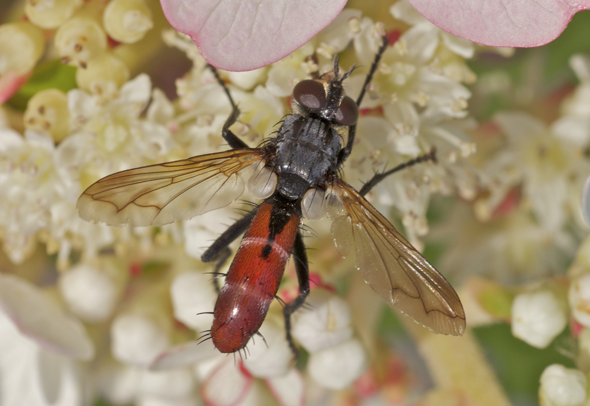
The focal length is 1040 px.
### Determine whether the fly at pixel (x=280, y=215) is located at a distance greater than 0.8 inches from the camera.
Yes

### Determine whether the spot at (x=361, y=152) is located at a distance greater than 2.6 inches from the camera.
No

### Determine whether the spot at (x=88, y=274) is located at a distance greater than 0.91 inches from the camera.
Yes

### Determine whether the spot at (x=572, y=194) is located at a distance greater than 2.5 inches from the camera.
No

